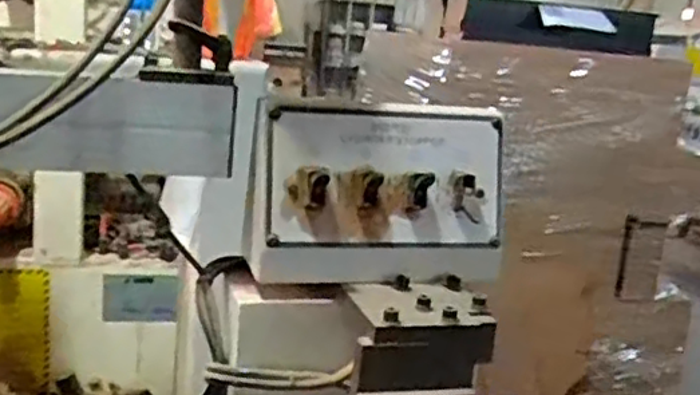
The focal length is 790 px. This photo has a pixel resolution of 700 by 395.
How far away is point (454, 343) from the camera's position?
633 mm

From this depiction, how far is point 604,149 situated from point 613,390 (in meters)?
0.77

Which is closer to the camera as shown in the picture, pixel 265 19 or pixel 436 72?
pixel 265 19

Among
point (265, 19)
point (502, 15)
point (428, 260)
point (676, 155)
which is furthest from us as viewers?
point (676, 155)

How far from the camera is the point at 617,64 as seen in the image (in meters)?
2.39

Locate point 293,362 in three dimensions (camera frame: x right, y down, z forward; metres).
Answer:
(-0.050, 0.146, 0.694)

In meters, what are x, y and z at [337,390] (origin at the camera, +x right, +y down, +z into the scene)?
(-0.011, 0.171, 0.698)

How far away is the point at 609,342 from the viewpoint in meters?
2.54

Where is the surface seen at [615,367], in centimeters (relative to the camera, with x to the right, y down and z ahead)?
(83.6, 53.8, 253.6)

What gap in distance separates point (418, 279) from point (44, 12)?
3.737 feet

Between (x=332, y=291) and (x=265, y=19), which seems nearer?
(x=332, y=291)

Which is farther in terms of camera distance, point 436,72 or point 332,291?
point 436,72

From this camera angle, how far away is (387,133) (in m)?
0.71

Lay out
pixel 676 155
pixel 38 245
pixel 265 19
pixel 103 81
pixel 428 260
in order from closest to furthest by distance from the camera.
pixel 103 81 < pixel 428 260 < pixel 265 19 < pixel 38 245 < pixel 676 155

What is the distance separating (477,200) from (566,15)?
1.87 metres

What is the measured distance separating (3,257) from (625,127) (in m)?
1.82

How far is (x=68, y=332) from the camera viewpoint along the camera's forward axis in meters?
1.70

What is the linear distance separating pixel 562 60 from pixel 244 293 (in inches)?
75.28

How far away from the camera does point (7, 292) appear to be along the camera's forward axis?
5.408 ft

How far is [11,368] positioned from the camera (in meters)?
1.68

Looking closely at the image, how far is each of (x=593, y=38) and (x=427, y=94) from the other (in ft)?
1.68

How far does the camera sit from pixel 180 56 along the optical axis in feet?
2.14

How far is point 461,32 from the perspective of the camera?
7.789 feet
